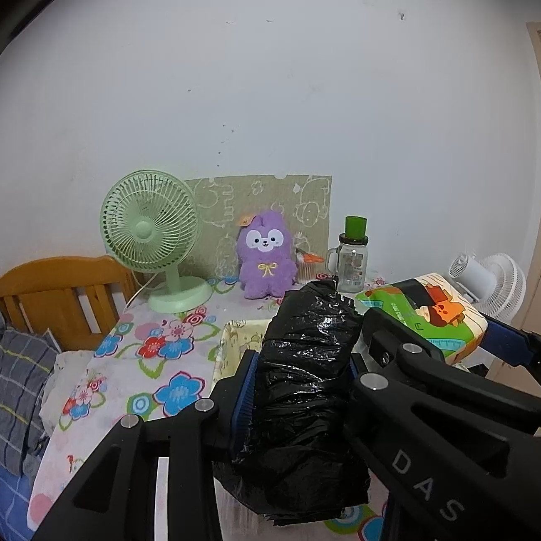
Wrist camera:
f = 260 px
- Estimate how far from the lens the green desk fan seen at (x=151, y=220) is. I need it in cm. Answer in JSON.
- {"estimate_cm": 40.2}
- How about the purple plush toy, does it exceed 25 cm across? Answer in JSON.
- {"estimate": false}
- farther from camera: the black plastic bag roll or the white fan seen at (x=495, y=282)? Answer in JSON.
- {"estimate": "white fan"}
